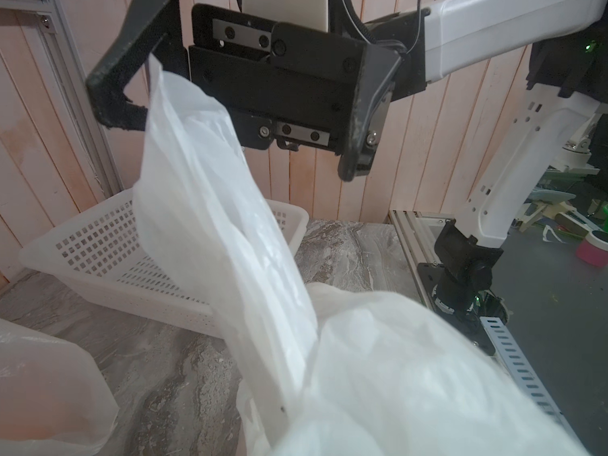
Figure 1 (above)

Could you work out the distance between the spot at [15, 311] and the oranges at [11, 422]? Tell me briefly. Estimated: 29.5 centimetres.
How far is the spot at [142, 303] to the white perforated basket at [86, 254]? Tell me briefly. approx 16.1 centimetres
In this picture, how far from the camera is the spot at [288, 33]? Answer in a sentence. The spot at [288, 33] sits about 13.8 centimetres away.
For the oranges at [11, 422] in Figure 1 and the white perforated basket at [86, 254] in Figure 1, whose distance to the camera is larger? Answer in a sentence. The white perforated basket is the more distant one.
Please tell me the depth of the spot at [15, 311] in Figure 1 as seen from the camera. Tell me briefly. Approximately 45.2 centimetres.
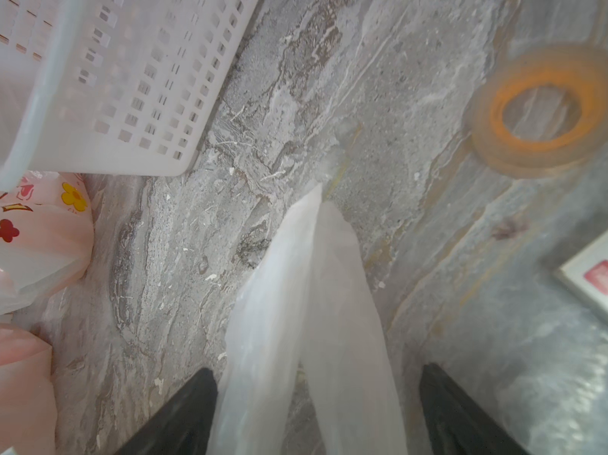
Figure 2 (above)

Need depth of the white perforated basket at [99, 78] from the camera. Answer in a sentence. It's about 14.9 centimetres away.
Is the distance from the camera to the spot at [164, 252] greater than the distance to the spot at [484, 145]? yes
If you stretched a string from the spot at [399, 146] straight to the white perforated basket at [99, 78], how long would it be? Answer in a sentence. The distance is about 16.8 centimetres.
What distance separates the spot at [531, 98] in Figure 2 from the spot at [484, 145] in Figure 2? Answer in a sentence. That's roughly 2.5 centimetres.
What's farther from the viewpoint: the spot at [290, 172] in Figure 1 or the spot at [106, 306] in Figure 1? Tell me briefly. Farther: the spot at [290, 172] in Figure 1
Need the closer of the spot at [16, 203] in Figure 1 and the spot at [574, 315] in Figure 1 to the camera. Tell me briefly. Closer: the spot at [574, 315] in Figure 1
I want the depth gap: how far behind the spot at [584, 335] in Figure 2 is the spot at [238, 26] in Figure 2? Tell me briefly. Just about 11.7 centimetres.
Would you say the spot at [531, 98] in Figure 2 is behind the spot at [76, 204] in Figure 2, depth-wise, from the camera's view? no
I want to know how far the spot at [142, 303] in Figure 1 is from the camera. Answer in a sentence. It's roughly 38.6 centimetres from the lens.
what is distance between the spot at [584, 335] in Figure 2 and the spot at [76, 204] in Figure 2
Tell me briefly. Straight line: 43.8 centimetres.
